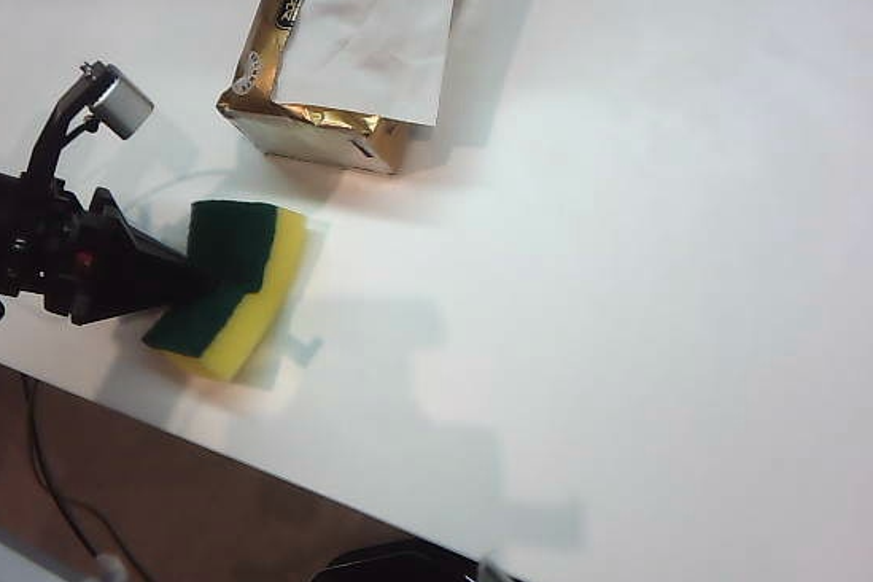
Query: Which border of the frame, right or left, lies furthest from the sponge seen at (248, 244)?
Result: Right.
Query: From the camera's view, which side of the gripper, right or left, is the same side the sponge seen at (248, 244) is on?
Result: Left.
